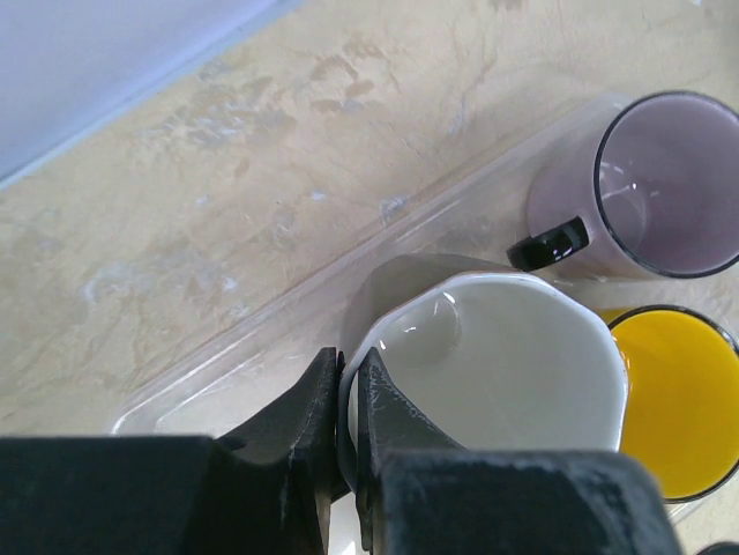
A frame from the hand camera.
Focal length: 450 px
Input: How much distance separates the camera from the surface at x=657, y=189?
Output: 27.3 centimeters
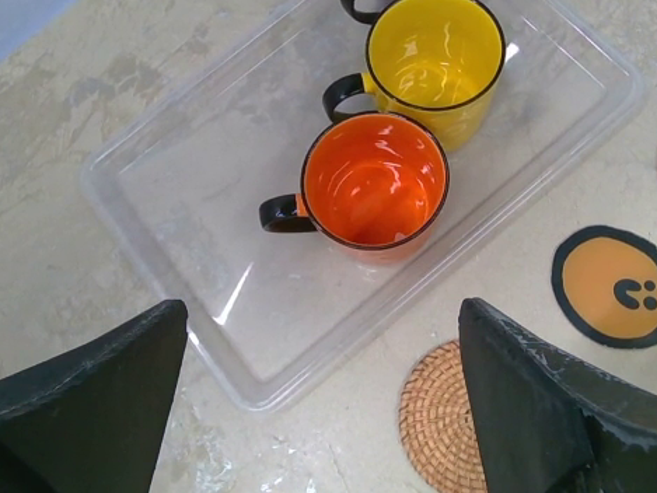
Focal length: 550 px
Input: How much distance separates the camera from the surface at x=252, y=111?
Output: 44.1 centimeters
